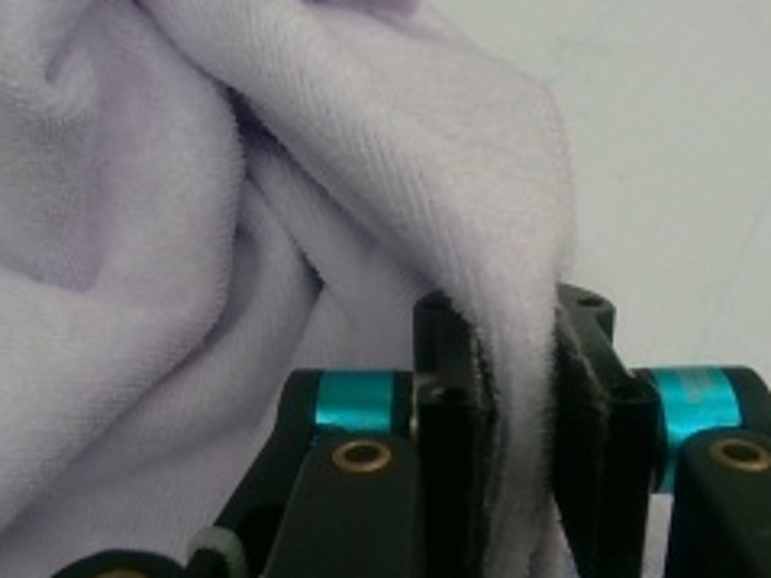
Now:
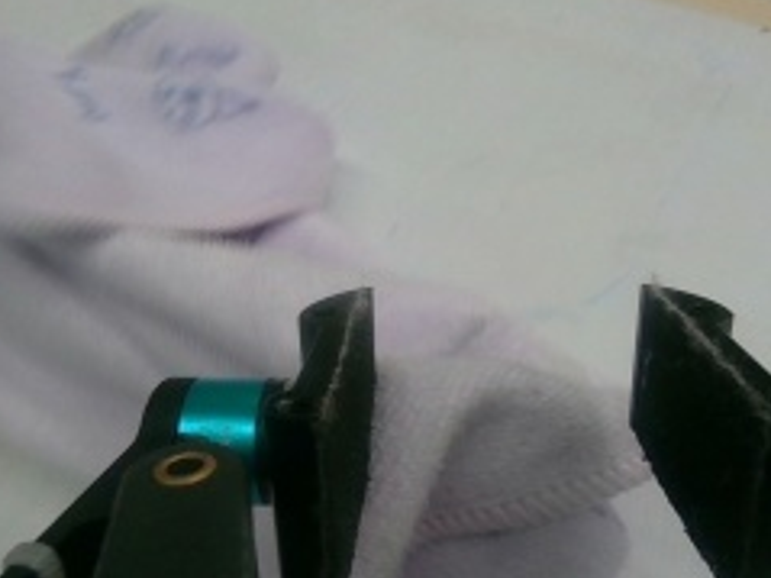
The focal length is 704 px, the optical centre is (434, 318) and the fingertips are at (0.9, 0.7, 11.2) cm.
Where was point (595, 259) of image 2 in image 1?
[532, 55]
